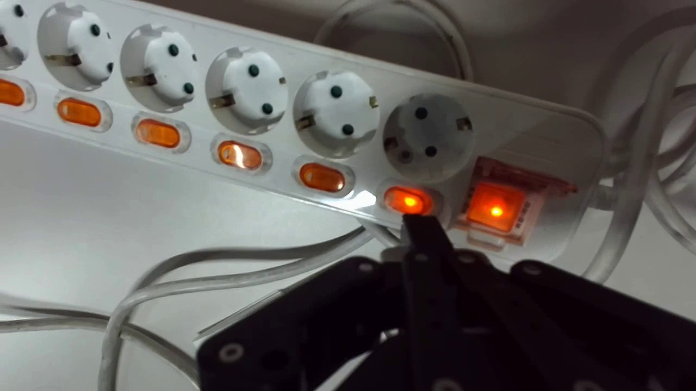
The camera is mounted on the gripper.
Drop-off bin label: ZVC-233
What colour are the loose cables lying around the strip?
The cables look white to light grey.
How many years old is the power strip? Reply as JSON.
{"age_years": null, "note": "can't tell from the photo"}
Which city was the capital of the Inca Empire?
Cusco was the capital of the Inca Empire.
Measure how much further back the point at (483, 76) is relative to the point at (642, 133).
5.7 centimetres
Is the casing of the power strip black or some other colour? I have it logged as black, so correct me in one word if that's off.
White
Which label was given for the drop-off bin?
The drop-off bin label is ZVC-233.
How far off is the point at (206, 69) from the large red switch at (495, 208)?
14.7 centimetres
